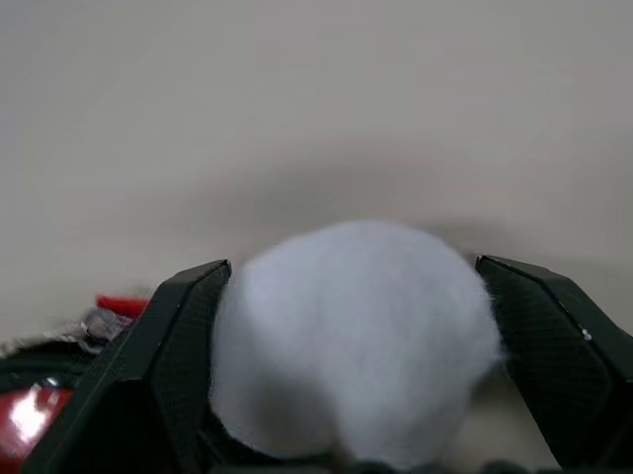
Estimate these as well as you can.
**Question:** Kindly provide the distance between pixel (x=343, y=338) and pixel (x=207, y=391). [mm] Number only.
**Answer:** 29

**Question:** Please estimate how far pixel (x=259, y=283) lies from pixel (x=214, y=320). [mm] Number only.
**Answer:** 13

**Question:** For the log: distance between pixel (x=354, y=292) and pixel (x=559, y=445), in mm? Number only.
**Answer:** 46

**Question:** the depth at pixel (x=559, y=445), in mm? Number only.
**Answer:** 69

